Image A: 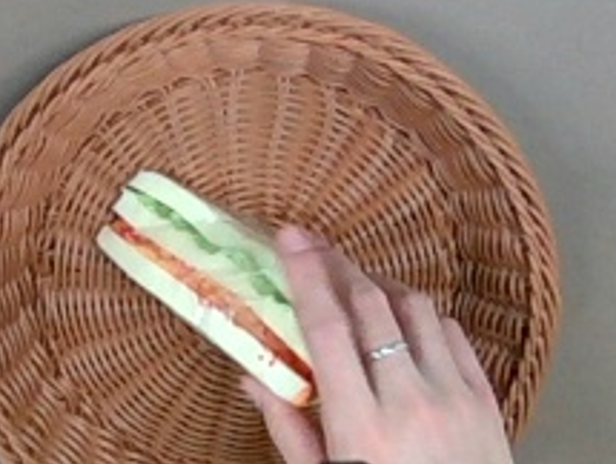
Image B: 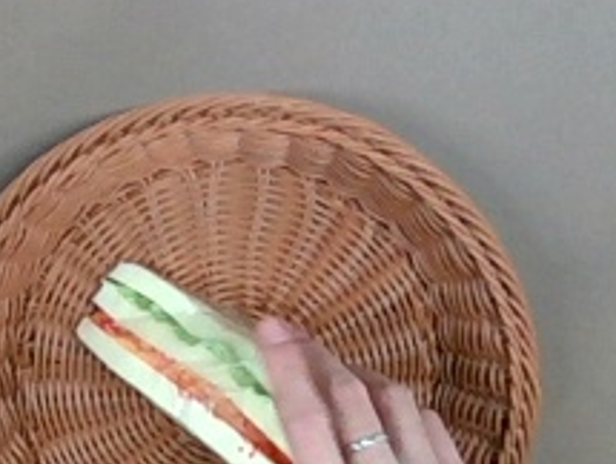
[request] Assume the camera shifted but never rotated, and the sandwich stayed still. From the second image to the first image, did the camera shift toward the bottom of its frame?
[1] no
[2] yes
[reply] 2
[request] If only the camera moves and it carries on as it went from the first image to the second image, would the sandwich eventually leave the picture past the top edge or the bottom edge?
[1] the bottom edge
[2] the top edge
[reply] 1
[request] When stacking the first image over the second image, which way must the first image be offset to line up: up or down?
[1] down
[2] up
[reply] 1
